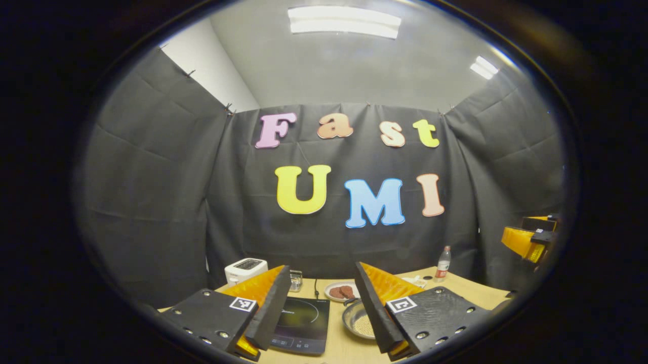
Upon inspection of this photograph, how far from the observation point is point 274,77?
2.070 metres

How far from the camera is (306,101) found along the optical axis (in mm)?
2636

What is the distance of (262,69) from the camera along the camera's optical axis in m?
1.850

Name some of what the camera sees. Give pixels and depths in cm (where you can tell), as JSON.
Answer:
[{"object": "bottle", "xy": [443, 263], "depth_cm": 54.2}, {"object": "black induction cooktop", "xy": [302, 323]}, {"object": "pot", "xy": [353, 320]}]

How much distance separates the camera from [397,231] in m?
0.900

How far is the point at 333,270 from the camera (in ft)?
2.852

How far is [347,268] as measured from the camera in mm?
866

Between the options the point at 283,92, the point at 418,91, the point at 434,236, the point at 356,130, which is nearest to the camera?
the point at 434,236

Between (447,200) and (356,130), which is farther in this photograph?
(356,130)

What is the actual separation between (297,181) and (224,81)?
7.201 feet

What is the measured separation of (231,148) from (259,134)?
0.268 meters

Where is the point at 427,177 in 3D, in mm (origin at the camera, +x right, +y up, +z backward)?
(716, 58, -965)

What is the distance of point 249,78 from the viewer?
2.026 m

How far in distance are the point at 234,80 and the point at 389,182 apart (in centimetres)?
277.0

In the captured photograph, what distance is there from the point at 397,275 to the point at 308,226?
66.5cm

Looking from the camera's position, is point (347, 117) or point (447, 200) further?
point (347, 117)

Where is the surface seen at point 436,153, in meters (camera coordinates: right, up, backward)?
(0.854, 0.272, -1.008)

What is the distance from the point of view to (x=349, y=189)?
99.0 cm
